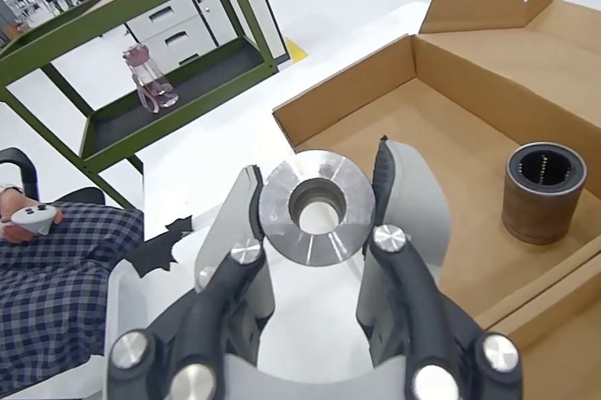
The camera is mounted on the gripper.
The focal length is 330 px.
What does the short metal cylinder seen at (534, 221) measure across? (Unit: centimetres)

5.2 cm.

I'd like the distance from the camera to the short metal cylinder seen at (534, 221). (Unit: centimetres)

24.3 cm.

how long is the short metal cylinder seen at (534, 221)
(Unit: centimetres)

8.3 cm.

